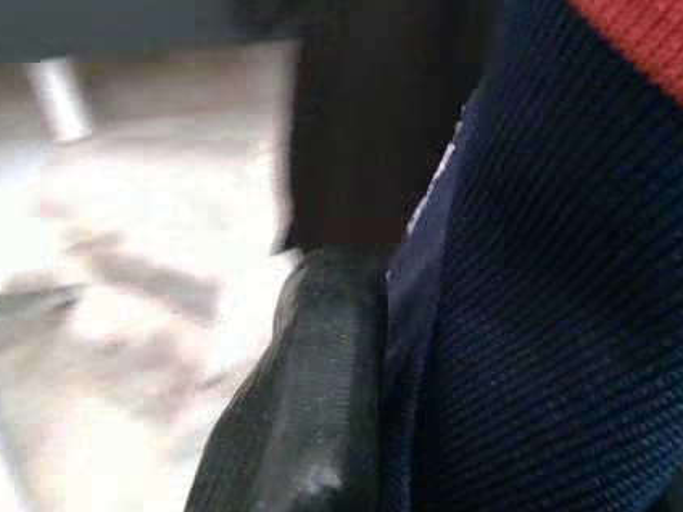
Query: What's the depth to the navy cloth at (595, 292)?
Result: ~5.3 cm
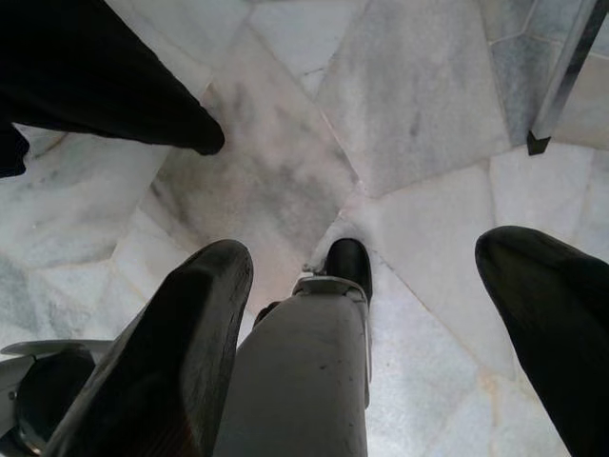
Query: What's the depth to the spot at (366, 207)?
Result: ~61.7 cm
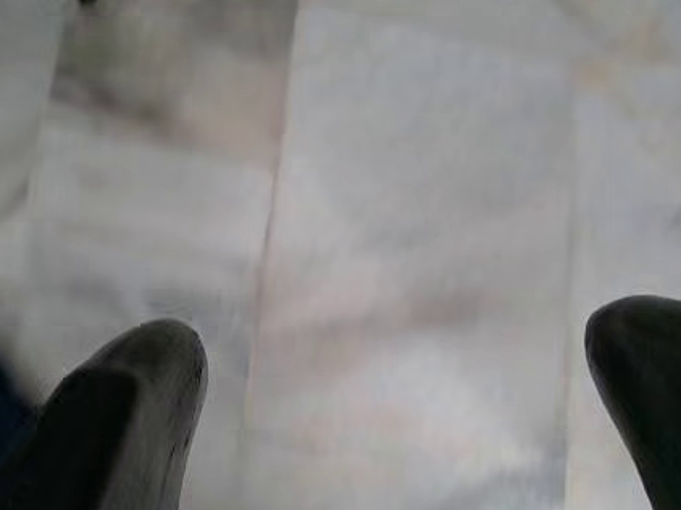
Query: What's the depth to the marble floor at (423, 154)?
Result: ~73.4 cm
